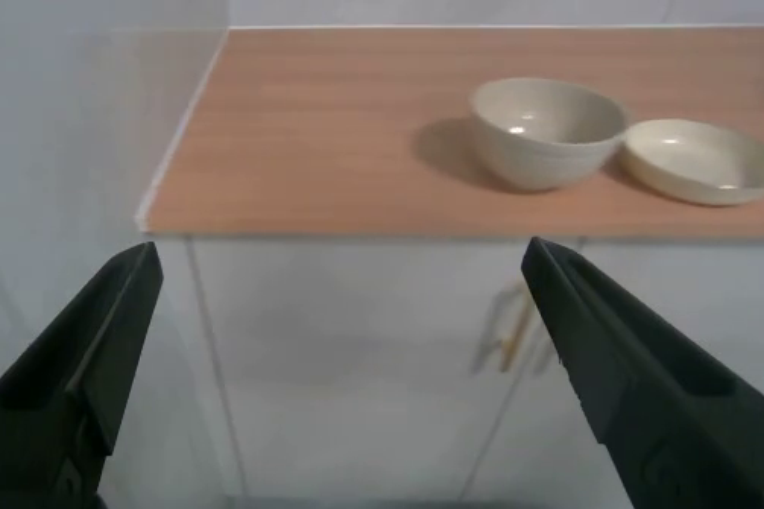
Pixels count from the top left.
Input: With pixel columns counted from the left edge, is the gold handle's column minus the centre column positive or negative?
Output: positive
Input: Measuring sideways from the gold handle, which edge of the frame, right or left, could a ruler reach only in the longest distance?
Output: left
